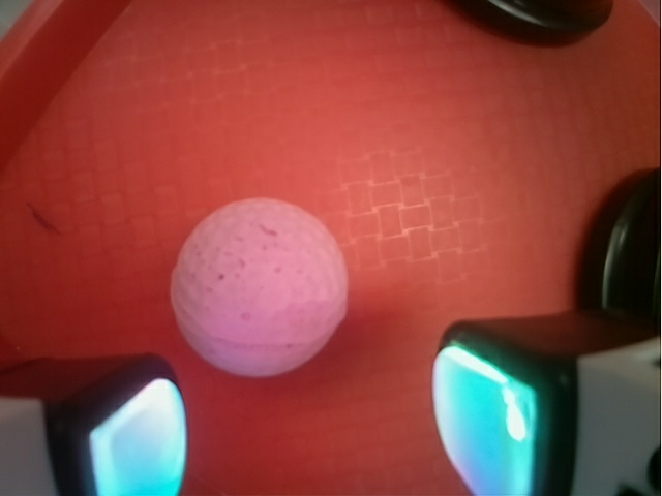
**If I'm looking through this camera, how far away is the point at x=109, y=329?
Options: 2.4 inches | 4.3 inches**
4.3 inches

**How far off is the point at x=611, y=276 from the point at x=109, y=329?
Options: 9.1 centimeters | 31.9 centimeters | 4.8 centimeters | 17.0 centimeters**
17.0 centimeters

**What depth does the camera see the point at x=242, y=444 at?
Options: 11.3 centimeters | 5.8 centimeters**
11.3 centimeters

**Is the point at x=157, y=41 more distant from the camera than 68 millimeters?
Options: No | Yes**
Yes

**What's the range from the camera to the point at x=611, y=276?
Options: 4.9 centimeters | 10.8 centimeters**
10.8 centimeters

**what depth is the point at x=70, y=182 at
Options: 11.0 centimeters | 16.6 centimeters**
11.0 centimeters

